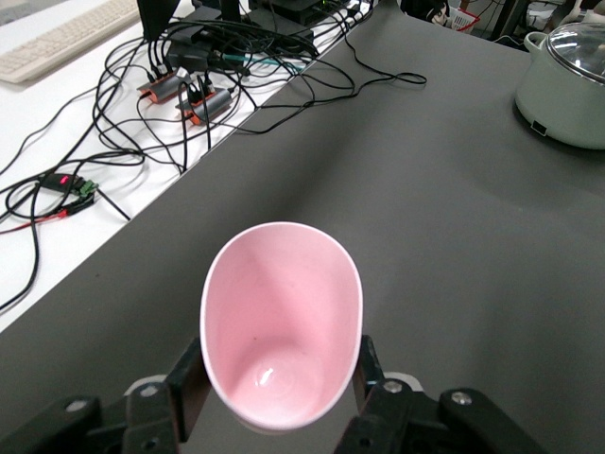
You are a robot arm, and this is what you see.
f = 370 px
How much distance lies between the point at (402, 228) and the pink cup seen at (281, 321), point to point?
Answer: 0.421 m
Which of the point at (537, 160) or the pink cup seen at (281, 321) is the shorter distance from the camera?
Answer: The pink cup seen at (281, 321)
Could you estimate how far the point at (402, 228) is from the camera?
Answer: 0.578 m
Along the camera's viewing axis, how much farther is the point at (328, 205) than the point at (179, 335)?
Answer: 0.139 m
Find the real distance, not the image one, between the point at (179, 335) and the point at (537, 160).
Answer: 0.698 m
